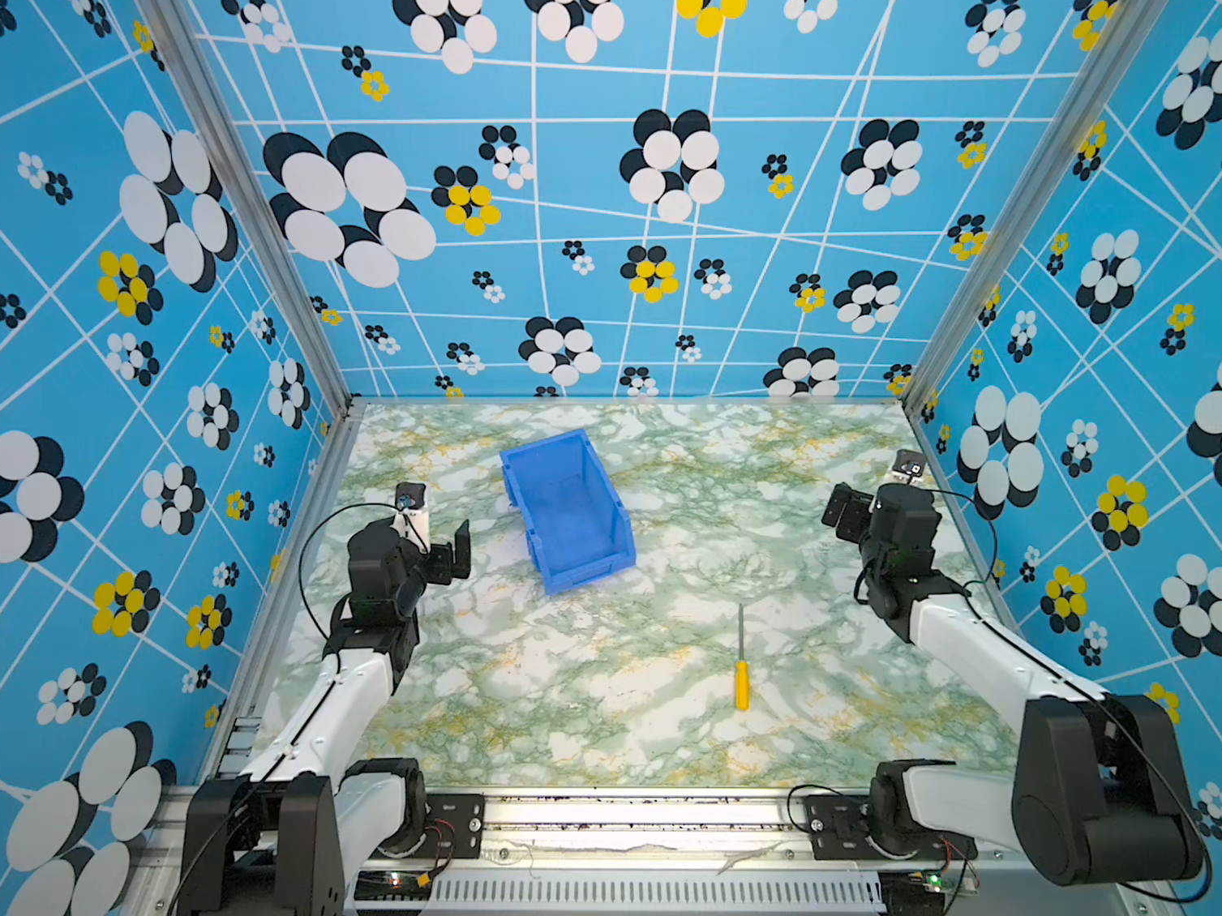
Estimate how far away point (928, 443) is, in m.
1.215
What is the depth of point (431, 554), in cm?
77.2
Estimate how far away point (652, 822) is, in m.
0.765
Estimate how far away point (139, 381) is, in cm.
72.6
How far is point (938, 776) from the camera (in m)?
0.600
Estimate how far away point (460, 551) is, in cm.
79.5
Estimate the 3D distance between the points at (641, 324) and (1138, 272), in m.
0.702
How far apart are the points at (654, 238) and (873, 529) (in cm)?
58.4
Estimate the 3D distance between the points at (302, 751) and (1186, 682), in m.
0.949
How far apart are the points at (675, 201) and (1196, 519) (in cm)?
77.7
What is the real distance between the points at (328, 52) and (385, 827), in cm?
94.4
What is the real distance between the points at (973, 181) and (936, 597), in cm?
67.6
